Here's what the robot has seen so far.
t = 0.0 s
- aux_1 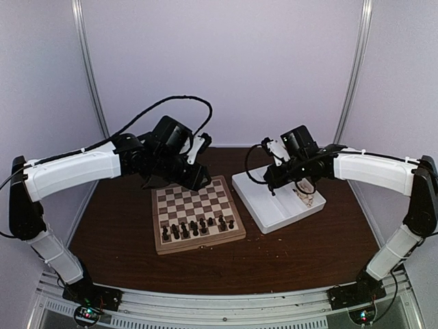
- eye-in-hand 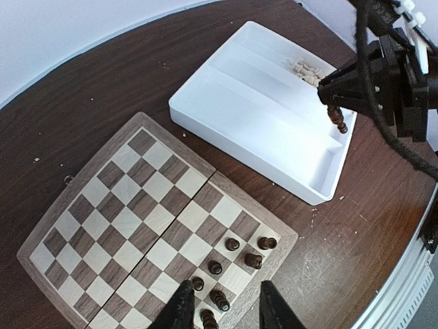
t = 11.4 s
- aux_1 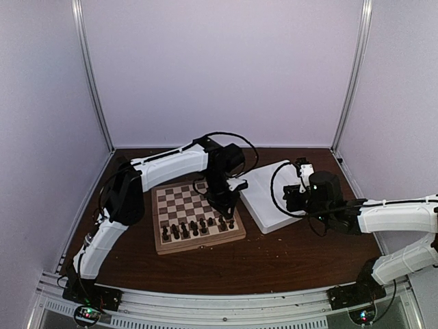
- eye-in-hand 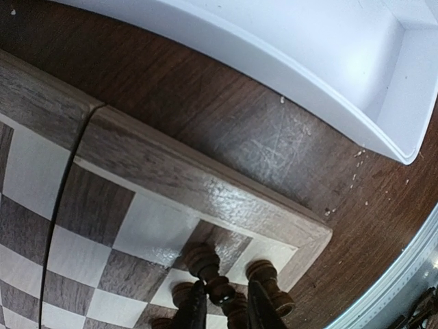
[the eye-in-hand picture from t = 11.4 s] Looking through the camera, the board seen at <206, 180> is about 9.2 centimeters away.
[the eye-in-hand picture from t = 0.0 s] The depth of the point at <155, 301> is 23.8 centimeters.
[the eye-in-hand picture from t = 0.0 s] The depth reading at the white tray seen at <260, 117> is 36.8 centimeters.
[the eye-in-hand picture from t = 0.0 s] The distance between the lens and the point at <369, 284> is 30.6 centimeters.
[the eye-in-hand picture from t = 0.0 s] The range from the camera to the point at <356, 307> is 29.0 centimeters.
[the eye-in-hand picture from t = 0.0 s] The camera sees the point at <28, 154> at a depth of 28.8 centimeters.
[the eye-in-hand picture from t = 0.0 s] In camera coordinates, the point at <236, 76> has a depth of 38.3 centimeters.
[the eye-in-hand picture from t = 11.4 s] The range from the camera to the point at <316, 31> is 10.4 centimeters.
